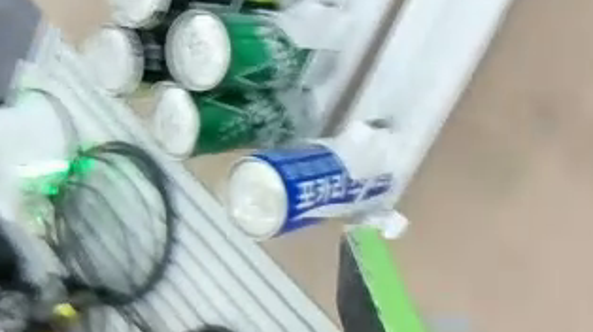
**Would the can seen at (x=220, y=49) make it through a 0.084 metres-wide passage? Write 1 for yes and 0 for no.**
1

**Guess how far the can seen at (x=220, y=49) is from the lens.**
0.429 metres

